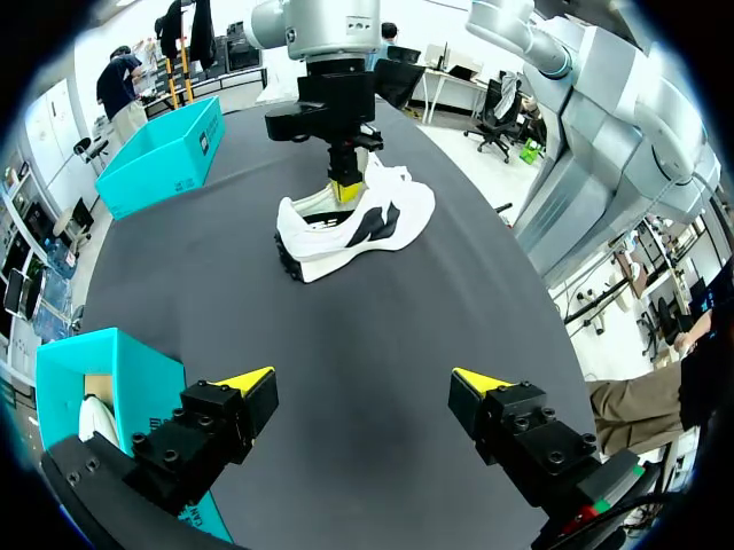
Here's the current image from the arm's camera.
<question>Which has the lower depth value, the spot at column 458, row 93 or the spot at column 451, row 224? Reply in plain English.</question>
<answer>The spot at column 451, row 224 is nearer.</answer>
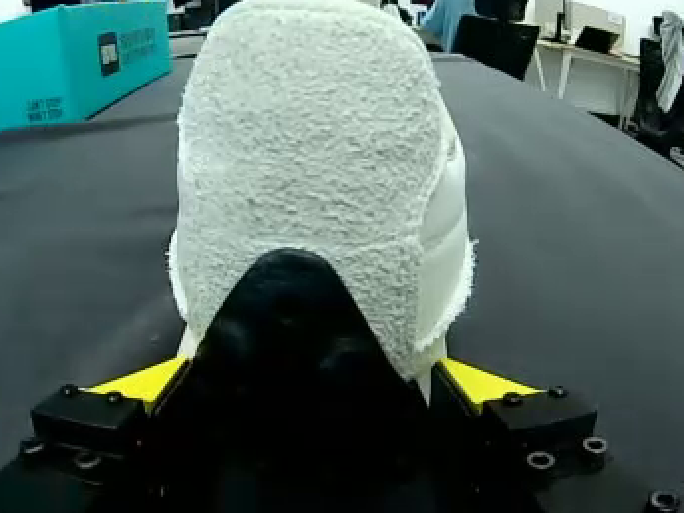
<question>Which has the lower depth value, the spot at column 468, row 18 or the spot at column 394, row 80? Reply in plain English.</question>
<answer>The spot at column 394, row 80 is nearer.</answer>
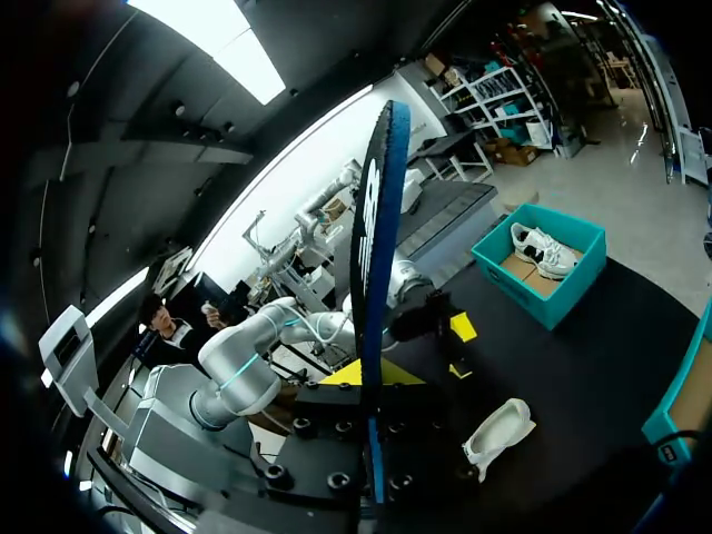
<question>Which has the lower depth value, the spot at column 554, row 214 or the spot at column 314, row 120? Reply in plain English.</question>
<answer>The spot at column 554, row 214 is nearer.</answer>
